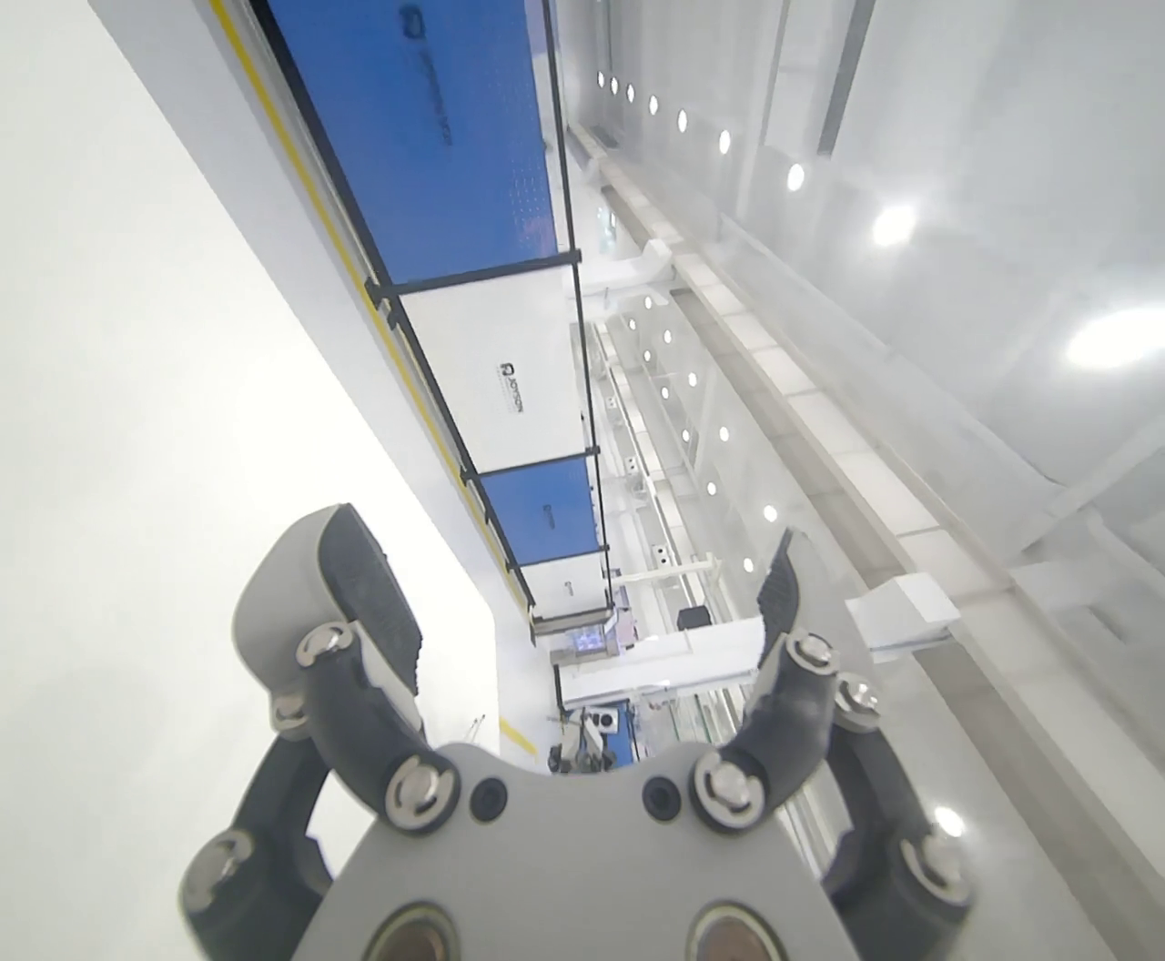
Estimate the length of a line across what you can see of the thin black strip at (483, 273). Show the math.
Actual size ~ 82.3 cm
Endpoints: (380, 294), (581, 255)
Size in pixels = sqrt((581 - 380)**2 + (294 - 255)**2) = 205 px
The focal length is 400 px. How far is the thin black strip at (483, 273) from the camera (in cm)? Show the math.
Depth = focal length * actual size / size in pixels = 400 * 82.3 / 205 = 160.6 cm
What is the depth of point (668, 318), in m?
5.95
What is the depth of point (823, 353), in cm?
435.6
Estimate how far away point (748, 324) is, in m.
4.94
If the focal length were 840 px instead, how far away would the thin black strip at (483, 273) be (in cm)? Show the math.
Depth = focal length * actual size / size in pixels = 840 * 82.3 / 205 = 337.2 cm
